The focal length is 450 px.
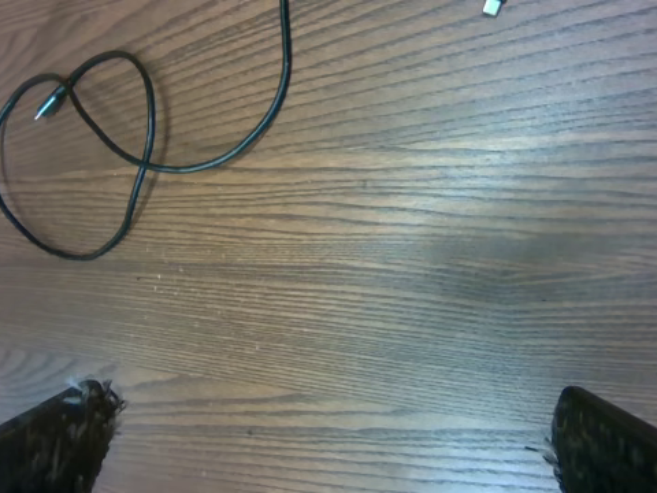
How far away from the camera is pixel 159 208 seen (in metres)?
0.339

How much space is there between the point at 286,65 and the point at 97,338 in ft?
0.921

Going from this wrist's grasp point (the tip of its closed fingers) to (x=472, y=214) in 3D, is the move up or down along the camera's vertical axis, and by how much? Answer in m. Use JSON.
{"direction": "up", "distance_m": 0.052}

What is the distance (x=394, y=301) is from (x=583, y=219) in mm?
114

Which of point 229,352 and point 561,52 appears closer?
point 561,52

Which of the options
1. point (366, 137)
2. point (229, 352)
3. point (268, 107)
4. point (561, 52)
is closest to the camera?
point (561, 52)

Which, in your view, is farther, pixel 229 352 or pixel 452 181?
pixel 229 352

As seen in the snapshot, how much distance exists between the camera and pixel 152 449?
0.378 metres

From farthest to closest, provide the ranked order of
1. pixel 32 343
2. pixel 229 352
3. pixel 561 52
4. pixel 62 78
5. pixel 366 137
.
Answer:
pixel 32 343 > pixel 62 78 > pixel 229 352 > pixel 366 137 > pixel 561 52

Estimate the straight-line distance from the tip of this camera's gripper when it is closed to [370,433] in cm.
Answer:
21.8

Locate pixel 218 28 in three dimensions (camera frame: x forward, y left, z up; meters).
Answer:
(0.297, 0.074, 0.146)

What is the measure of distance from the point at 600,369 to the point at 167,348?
29.9 cm

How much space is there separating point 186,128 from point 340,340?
184 mm

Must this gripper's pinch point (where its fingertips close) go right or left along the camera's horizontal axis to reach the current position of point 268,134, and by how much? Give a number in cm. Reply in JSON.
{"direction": "left", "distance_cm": 4.1}

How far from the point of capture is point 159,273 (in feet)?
1.140

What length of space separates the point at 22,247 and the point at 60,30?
0.193 metres

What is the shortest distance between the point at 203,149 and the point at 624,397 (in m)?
0.299

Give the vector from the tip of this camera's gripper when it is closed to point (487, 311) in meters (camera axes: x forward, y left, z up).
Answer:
(0.157, -0.089, -0.003)

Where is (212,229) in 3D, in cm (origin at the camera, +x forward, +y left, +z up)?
(32.1, 8.3, 1.2)

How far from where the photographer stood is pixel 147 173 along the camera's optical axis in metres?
0.340

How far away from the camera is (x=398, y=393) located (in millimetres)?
281

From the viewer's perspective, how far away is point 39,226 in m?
0.397

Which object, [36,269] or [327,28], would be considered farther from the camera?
[36,269]

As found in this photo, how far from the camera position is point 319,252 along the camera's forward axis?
0.290 m

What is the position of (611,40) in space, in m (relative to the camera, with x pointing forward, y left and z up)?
(0.210, -0.138, 0.100)

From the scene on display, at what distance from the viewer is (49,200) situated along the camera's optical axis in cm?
38.7

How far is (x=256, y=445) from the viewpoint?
1.091 feet
